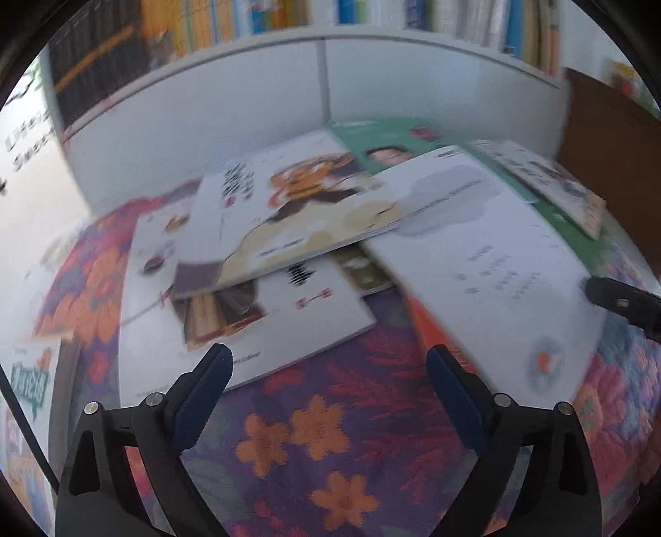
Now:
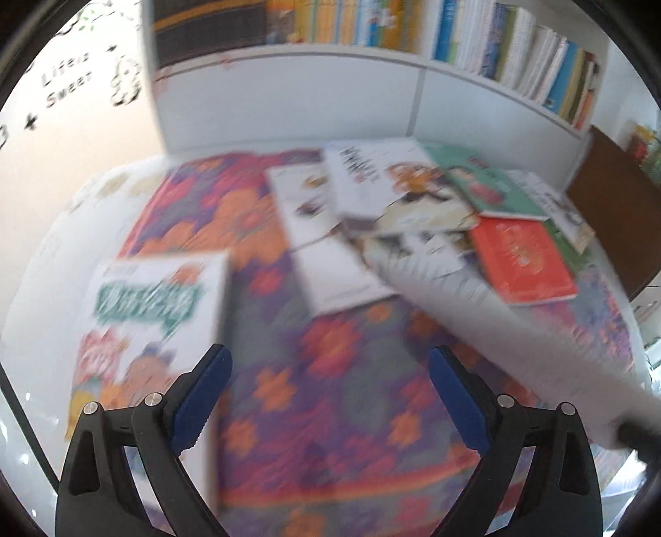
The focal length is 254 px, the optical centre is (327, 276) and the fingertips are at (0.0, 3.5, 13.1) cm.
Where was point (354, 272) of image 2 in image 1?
[175, 355]
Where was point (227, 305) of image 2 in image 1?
[71, 389]
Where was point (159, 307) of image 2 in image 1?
[32, 390]
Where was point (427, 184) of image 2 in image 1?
[320, 182]
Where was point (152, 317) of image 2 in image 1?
[30, 399]
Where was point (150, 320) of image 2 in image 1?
[29, 402]
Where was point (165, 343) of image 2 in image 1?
[34, 425]
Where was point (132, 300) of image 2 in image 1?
[23, 381]
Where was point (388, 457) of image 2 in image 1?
out of view
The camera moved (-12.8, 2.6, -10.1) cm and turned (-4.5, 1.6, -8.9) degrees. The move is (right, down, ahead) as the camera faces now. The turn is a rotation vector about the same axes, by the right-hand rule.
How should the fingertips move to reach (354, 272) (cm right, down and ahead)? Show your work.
Match in image 1: (175, 355)
Lens distortion: too large to triangulate
Depth ≈ 22.8 cm
Right of the camera = (x − centre x) × depth ÷ focal length = (354 − 327) × 22.8 ÷ 254 = 2.4 cm
Down from the camera = (y − centre y) × depth ÷ focal length = (272 − 276) × 22.8 ÷ 254 = -0.4 cm
From the fingertips = (right, down, depth) − fingertips = (2.4, -0.4, 22.8) − (0.0, 3.5, 13.1) = (2.4, -3.9, 9.7) cm
Would closing now pinch that exact spot? no
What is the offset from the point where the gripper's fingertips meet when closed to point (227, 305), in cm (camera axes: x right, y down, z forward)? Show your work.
Match in image 1: (71, 389)
Lens distortion: too large to triangulate
Depth ≈ 20.4 cm
Right of the camera ≈ -8.6 cm
Down from the camera ≈ 2.5 cm
From the fingertips = (right, down, depth) − fingertips = (-8.6, 2.5, 20.4) − (0.0, 3.5, 13.1) = (-8.6, -1.0, 7.3) cm
Would closing now pinch that exact spot? no
